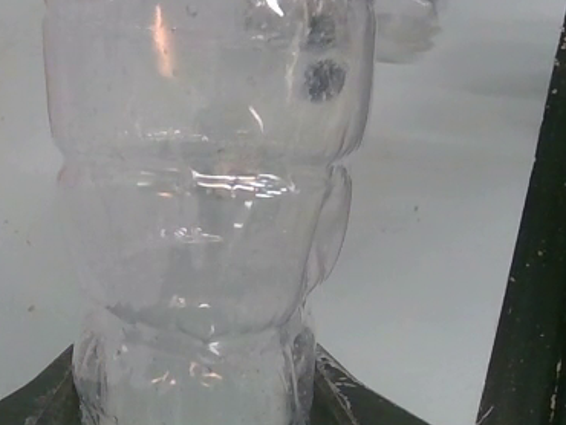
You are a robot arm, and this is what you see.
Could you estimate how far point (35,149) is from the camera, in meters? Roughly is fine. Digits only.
0.45
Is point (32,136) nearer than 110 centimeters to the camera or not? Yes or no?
Yes
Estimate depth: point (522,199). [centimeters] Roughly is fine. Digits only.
36
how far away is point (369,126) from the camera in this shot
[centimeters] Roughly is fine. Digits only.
42
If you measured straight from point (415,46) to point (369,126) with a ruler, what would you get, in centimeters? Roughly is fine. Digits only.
10
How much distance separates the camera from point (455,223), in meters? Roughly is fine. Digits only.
0.35
